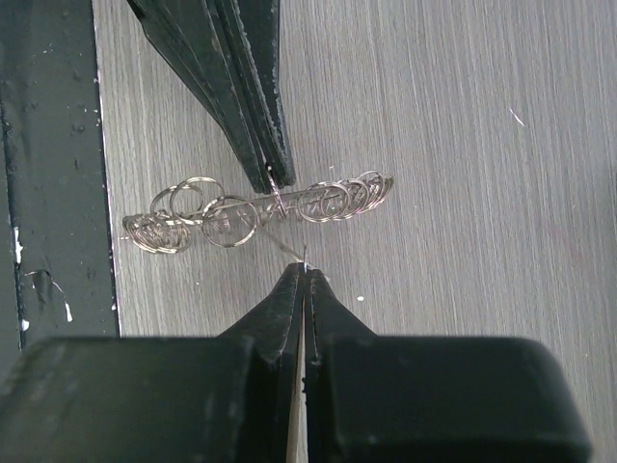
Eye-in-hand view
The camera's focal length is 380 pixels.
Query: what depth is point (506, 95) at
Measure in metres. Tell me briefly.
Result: Looking through the camera, point (506, 95) is about 0.369 m away.
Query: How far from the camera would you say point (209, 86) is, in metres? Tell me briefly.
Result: Along the camera's viewing axis, point (209, 86) is 0.108 m out.
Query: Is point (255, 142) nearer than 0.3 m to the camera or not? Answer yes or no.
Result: Yes
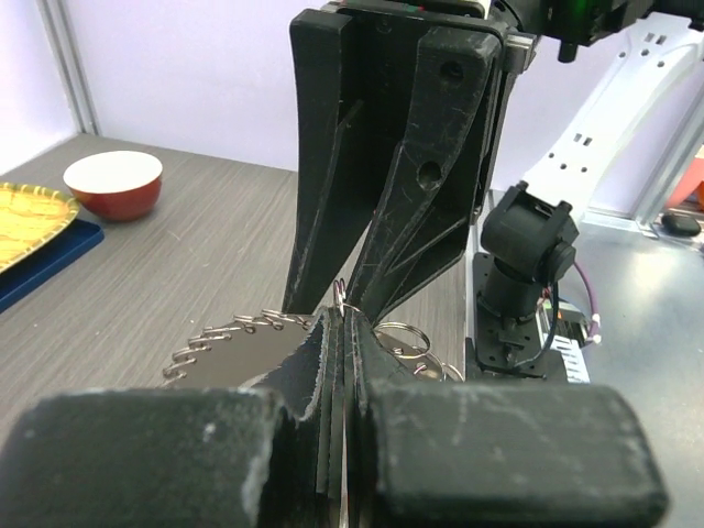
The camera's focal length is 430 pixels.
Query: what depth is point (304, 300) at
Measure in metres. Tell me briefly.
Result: Looking through the camera, point (304, 300) is about 0.182 m away.
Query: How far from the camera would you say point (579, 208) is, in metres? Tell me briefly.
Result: Along the camera's viewing axis, point (579, 208) is 0.399 m out.
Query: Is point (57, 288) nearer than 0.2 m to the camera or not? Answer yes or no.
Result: No
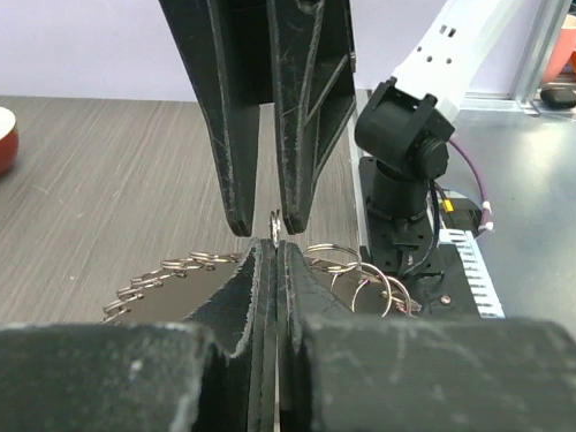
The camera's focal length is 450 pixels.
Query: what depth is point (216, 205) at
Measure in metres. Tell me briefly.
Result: Looking through the camera, point (216, 205) is about 0.534 m away.
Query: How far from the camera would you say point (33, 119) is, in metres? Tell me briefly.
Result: Along the camera's viewing axis, point (33, 119) is 0.675 m out.
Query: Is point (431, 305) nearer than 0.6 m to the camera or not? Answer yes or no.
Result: Yes
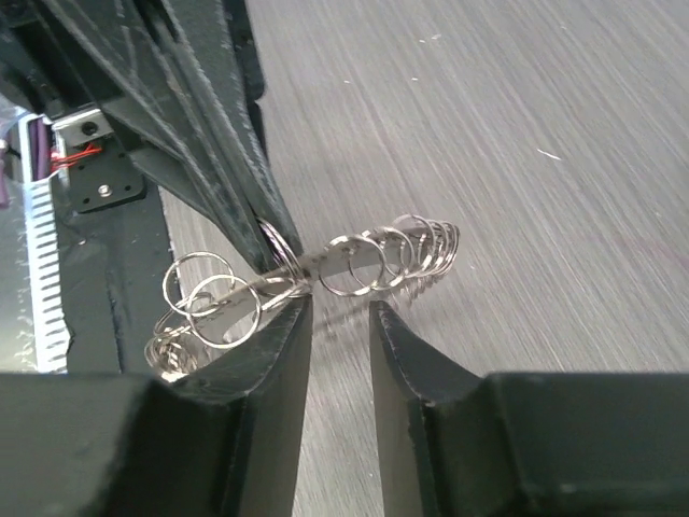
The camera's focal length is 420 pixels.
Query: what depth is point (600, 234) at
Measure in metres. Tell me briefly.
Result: Looking through the camera, point (600, 234) is about 0.381 m away.
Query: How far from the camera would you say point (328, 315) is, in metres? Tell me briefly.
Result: Along the camera's viewing axis, point (328, 315) is 0.360 m out.
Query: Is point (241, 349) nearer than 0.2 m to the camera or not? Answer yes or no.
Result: Yes
